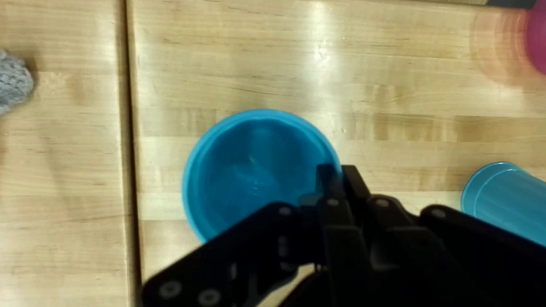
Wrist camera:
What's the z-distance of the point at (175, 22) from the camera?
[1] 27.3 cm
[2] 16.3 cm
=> 1
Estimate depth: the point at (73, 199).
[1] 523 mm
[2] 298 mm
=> 2
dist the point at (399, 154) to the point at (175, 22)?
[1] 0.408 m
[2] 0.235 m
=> 2
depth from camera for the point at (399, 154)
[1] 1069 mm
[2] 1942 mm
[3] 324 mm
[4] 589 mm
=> 3
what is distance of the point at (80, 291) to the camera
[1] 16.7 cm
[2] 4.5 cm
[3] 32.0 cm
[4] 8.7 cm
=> 3
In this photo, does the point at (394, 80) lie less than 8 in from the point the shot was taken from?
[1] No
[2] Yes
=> 1
